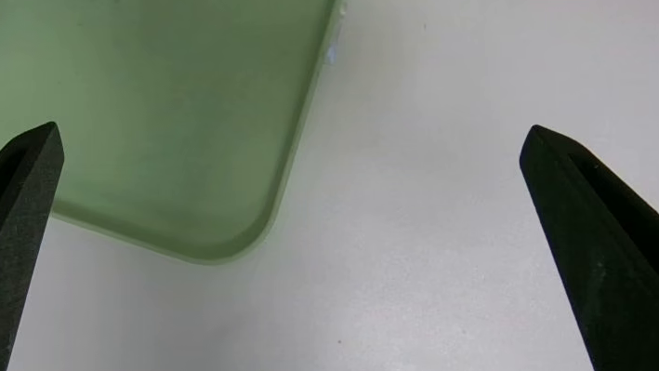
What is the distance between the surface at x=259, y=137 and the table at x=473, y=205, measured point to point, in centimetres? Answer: 10.7 cm
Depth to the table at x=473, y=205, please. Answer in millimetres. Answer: 302 mm
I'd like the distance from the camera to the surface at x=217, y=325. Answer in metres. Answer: 0.299 m
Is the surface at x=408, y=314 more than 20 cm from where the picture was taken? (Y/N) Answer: Y
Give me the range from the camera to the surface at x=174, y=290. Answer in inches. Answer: 11.7 in
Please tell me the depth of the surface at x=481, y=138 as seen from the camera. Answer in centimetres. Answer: 30.1 cm
